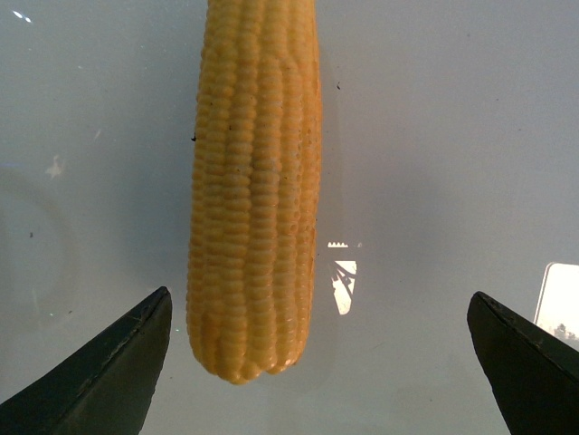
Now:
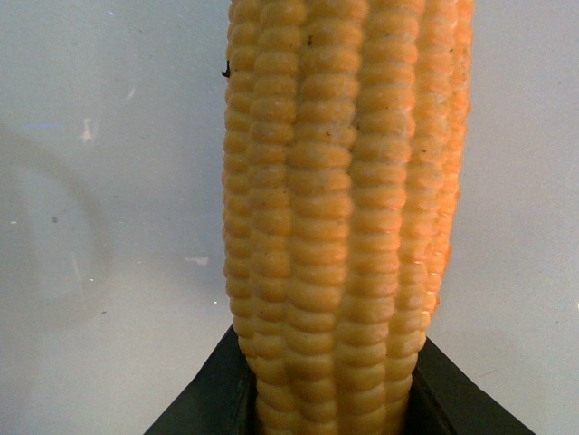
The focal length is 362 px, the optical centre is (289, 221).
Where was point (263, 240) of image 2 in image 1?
[208, 222]
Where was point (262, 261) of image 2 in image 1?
[208, 233]
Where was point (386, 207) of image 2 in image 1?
[267, 204]
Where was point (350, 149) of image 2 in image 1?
[249, 177]
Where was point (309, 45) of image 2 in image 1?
[229, 129]
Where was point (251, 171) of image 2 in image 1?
[202, 188]
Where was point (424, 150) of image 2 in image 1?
[286, 177]
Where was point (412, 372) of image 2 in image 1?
on the gripper
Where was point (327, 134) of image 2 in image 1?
[238, 170]
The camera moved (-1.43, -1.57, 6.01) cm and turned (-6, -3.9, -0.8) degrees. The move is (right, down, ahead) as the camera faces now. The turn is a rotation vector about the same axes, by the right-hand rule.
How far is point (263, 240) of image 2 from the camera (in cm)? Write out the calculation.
Match in image 1: (208, 222)
Lens distortion: small
With the camera's turn undone = (208, 222) rotated by (6, 3.9, 0.8) degrees = (233, 183)
Disparity in y = 183 − 240 = -57 px
Pixels from centre = 183 − 221 = -38 px
Depth = (focal length × move down − pixels from centre × move ahead) / disparity = (362 × (-1.57) − (-38) × 6.01) / (-57) = (-568.34 − (-228.38)) / (-57) = -339.96 / (-57) = 6.0 cm
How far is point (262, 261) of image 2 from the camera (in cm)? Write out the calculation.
Match in image 1: (208, 233)
Lens distortion: small
With the camera's turn undone = (208, 233) rotated by (6, 3.9, 0.8) degrees = (234, 194)
Disparity in y = 194 − 261 = -67 px
Pixels from centre = 194 − 221 = -27 px
Depth = (focal length × move down − pixels from centre × move ahead) / disparity = (362 × (-1.57) − (-27) × 6.01) / (-67) = (-568.34 − (-162.27)) / (-67) = -406.07 / (-67) = 6.1 cm
